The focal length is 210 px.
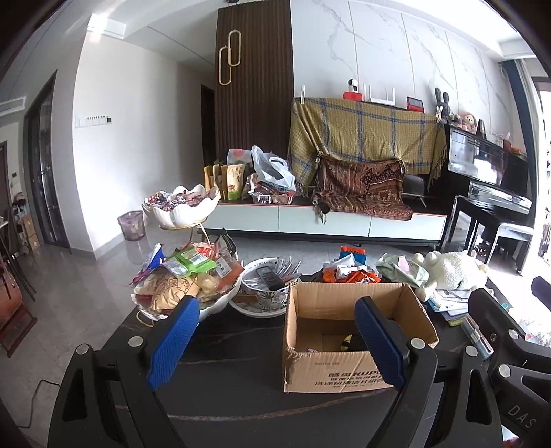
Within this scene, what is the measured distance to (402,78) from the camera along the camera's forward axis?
1184 millimetres

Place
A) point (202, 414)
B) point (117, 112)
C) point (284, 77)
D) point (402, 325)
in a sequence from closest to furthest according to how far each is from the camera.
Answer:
point (202, 414), point (402, 325), point (284, 77), point (117, 112)

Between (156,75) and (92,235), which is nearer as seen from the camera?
(92,235)

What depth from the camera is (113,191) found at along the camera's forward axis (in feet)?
5.717

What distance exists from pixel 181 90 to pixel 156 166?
1397mm

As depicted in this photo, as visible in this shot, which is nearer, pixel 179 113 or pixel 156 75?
pixel 156 75

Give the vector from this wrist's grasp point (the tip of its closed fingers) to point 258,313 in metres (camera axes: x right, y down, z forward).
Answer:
(-0.041, 0.141, 0.357)

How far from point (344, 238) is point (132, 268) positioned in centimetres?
171.4

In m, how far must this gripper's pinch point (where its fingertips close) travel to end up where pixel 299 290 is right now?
0.256

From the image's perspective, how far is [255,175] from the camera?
1511 mm

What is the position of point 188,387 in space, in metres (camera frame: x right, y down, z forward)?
(-0.169, 0.286, 0.315)

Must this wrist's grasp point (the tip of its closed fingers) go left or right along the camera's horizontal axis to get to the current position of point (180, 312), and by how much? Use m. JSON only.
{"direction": "left", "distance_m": 0.048}

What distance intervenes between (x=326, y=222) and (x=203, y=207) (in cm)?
111.3

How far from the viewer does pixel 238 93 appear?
4.845 ft

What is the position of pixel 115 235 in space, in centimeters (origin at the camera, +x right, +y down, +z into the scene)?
(-174.2, -4.8, 183.6)

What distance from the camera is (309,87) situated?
1.389 metres

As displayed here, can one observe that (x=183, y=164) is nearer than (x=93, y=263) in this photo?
No

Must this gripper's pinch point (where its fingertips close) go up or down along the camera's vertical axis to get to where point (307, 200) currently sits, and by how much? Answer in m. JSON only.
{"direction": "up", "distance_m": 0.314}

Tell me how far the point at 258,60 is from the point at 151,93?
1.637 metres

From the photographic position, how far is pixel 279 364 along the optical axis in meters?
0.378

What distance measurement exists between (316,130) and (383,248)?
40.72 inches

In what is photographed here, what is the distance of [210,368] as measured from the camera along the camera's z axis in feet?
1.188

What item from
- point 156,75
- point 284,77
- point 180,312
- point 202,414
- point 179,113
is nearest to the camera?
point 180,312

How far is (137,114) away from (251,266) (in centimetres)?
256.6

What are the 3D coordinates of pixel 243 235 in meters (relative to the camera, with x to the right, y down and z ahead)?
(-0.243, -0.036, 1.614)

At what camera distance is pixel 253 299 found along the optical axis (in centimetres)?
49.1

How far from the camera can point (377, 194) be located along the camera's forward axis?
1.510 meters
